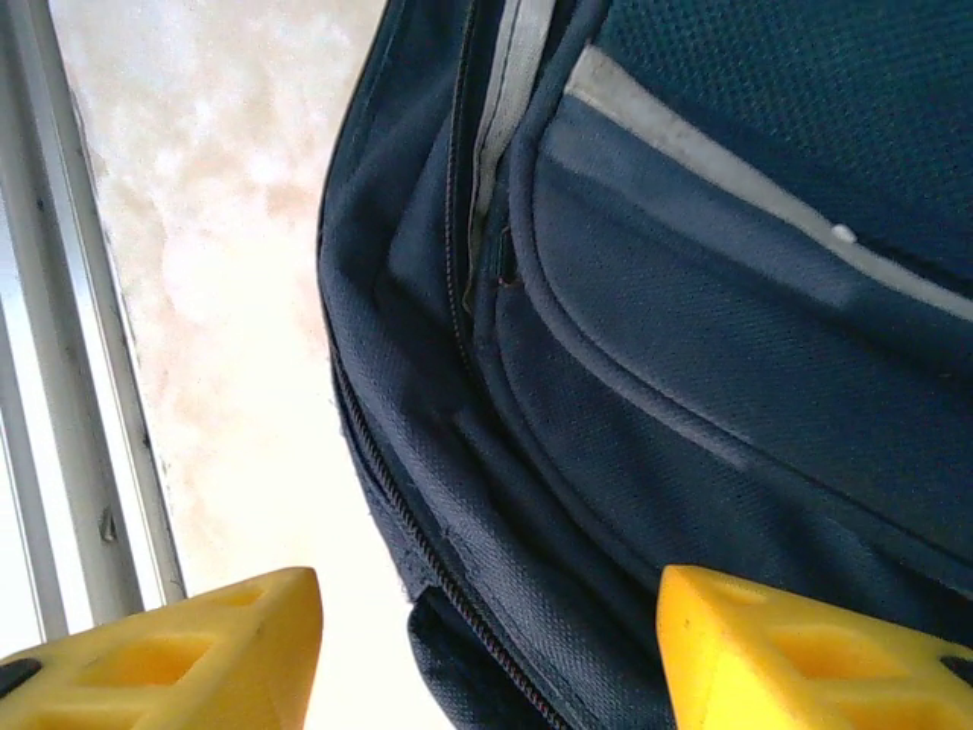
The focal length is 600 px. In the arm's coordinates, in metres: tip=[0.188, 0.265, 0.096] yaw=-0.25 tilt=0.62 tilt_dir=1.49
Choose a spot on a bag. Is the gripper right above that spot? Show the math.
Bag: pixel (646, 251)
Spot straight below the gripper: (503, 573)
Error right in the image ≈ 0.029 m
Error up in the image ≈ 0.063 m
Image right, in the arm's axes = (cos(yaw), sin(yaw)) = (cos(-0.25), sin(-0.25)) = (0.969, -0.247)
Image up, in the arm's axes = (-sin(yaw), cos(yaw)) = (0.247, 0.969)
Move = error right · image right + error up · image up = 0.029 · (0.969, -0.247) + 0.063 · (0.247, 0.969) = (0.044, 0.054) m
New position = tip + move = (0.188, 0.265) + (0.044, 0.054) = (0.232, 0.319) m
Length of the move = √(0.044² + 0.054²) = 0.070 m
Lined up (within 0.02 m)? 0.070 ≥ 0.02, so no
